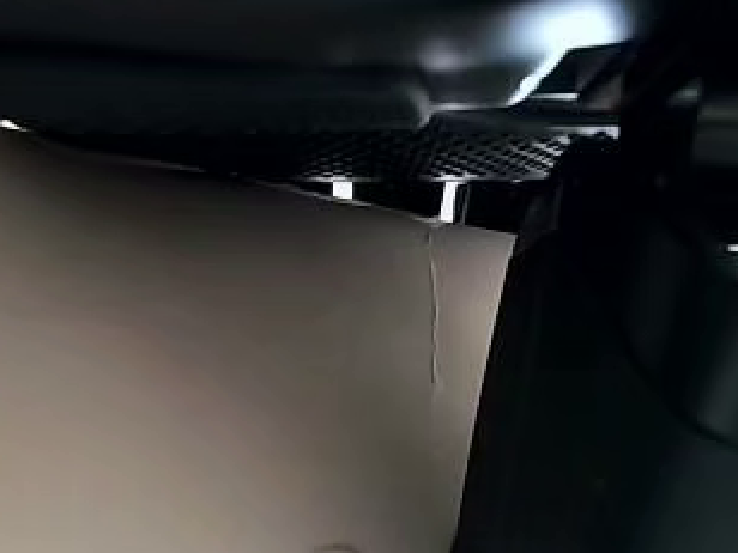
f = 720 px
How far away does point column 394, row 506 sit from the point where this was shot?
Point column 394, row 506 sits about 0.086 m away.
depth from camera for point column 135, row 415
About 0.080 m from the camera.
Checking: how far is point column 410, row 125 from point column 137, row 195?
About 0.035 m.
